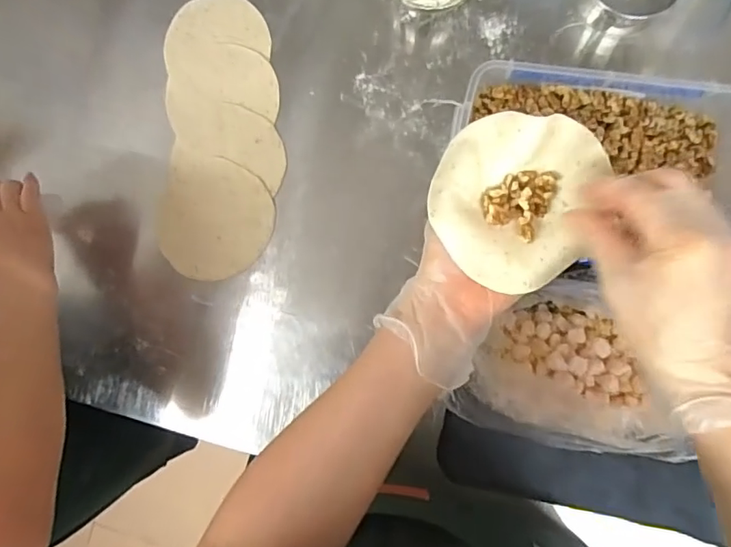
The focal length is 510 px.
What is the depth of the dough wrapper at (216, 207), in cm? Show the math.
Endpoints: (216, 157), (216, 281)
Actual size: about 14.3 cm
Apparent size = 281 - 157 = 124 px
Distance from the camera = focal length * actual size / apparent size = 510 * 14.3 / 124 = 58.8 cm
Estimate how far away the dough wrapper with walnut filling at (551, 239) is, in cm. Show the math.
Endpoints: (433, 175), (611, 174)
Actual size: about 12.9 cm
Apparent size = sqrt((611 - 433)^2 + (175 - 174)^2) = 178 px
Distance from the camera = focal length * actual size / apparent size = 510 * 12.9 / 178 = 37.0 cm
